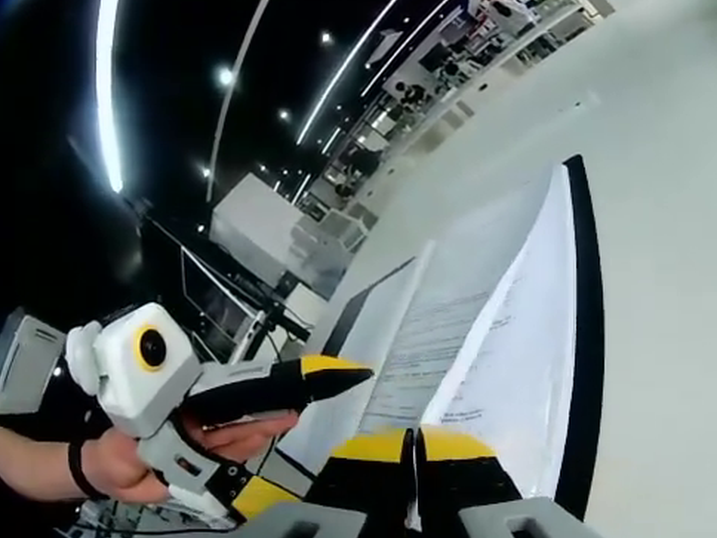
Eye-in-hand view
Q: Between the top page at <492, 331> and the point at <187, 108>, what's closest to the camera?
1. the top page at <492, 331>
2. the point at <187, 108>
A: 1.
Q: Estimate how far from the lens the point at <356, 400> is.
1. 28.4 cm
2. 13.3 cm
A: 1.
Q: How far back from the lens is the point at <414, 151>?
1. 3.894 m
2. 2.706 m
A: 2.
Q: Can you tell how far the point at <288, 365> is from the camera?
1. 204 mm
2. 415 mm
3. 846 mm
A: 1.
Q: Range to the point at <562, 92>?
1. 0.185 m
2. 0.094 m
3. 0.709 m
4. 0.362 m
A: 4.
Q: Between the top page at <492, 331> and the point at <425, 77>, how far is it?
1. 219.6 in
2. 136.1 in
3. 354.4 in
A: 1.
